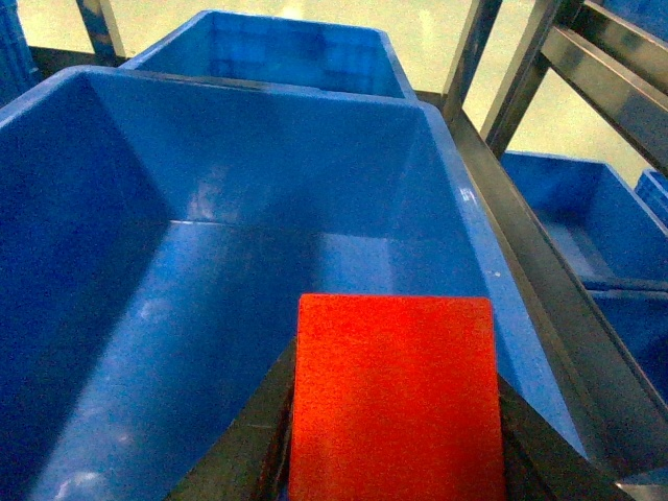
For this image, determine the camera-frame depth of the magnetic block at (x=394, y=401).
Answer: 7.2 cm
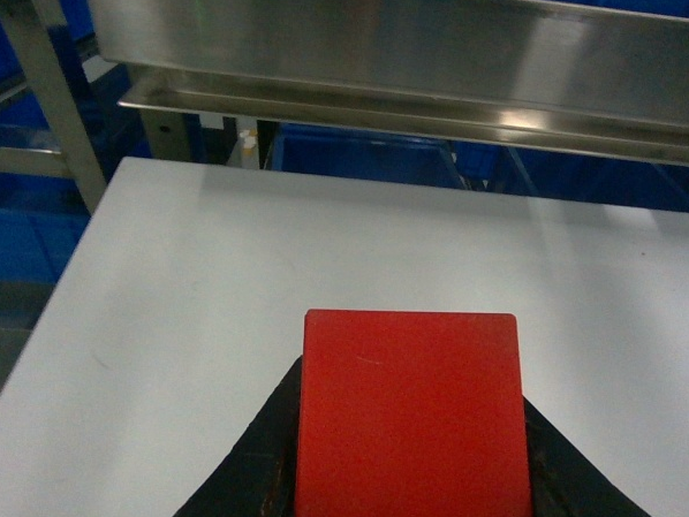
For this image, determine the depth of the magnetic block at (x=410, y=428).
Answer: 7.0 cm
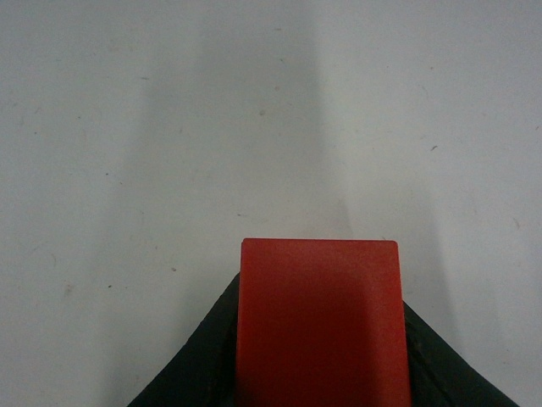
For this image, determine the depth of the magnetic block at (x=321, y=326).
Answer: 7.1 cm
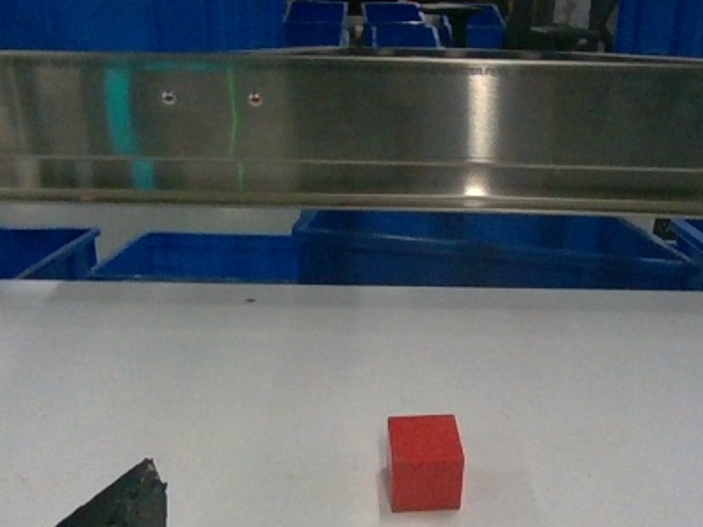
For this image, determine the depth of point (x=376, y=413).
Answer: 42.7 cm
